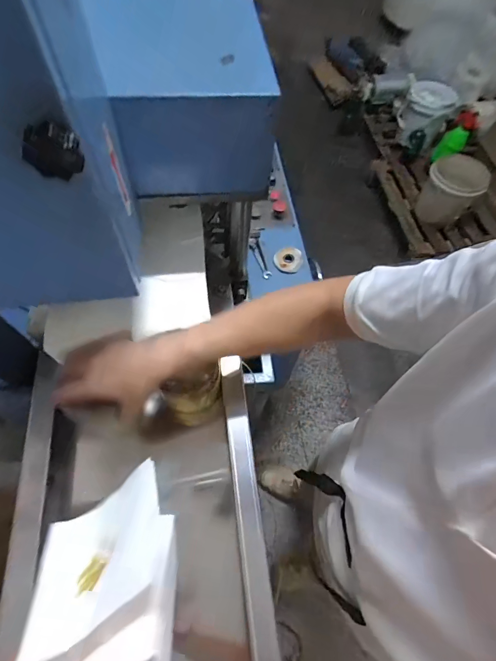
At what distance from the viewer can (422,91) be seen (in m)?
2.162

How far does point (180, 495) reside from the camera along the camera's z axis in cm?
62.2

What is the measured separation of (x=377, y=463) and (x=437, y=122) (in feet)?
8.526

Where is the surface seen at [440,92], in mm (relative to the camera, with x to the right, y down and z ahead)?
(1249, -1543, 2234)

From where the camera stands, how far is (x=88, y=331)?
48.9 cm

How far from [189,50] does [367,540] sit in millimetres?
791

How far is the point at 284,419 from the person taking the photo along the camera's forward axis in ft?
4.937

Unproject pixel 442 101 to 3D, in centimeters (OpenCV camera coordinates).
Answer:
(126.9, -150.0, 225.3)

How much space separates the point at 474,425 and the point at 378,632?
0.256 metres

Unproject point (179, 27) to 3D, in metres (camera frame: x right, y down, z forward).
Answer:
(-0.113, -0.498, 0.566)

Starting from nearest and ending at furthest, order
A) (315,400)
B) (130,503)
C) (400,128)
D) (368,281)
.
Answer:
(130,503)
(368,281)
(315,400)
(400,128)

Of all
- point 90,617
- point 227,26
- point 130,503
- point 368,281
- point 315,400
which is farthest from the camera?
point 315,400

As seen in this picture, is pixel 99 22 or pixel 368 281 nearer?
pixel 368 281

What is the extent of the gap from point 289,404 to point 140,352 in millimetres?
1197

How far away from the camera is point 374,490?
0.389 m

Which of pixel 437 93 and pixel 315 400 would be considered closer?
pixel 315 400

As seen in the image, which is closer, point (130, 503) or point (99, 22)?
point (130, 503)

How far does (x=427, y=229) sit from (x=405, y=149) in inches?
26.12

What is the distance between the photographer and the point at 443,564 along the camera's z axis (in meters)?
0.284

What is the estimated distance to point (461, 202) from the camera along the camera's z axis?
1831mm

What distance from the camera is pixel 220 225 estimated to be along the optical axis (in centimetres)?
67.7

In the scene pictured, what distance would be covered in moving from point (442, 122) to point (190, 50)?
234.8cm

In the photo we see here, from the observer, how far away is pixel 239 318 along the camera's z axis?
41.7 centimetres
